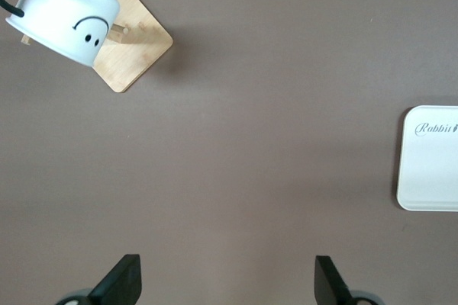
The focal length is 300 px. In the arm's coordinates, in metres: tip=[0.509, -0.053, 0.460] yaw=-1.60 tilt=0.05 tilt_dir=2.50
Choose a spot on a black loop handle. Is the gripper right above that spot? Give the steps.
Black loop handle: at (17, 11)
Where the gripper would land: (247, 161)
Gap right in the picture ≈ -0.224 m
Gap up in the picture ≈ 0.201 m
Picture right, in the arm's axes = (cos(yaw), sin(yaw)) = (cos(-1.60), sin(-1.60)) = (-0.029, -1.000)
Picture up, in the arm's axes = (-sin(yaw), cos(yaw)) = (1.000, -0.029)
Move = gap right × picture right + gap up × picture up = -0.224 × (-0.029, -1.000) + 0.201 × (1.000, -0.029) = (0.207, 0.218) m
Goal = tip + move = (0.509, -0.053) + (0.207, 0.218) = (0.716, 0.165) m
Length of the move = √(0.207² + 0.218²) = 0.301 m
Lined up (within 0.02 m)? 0.301 ≥ 0.02, so no
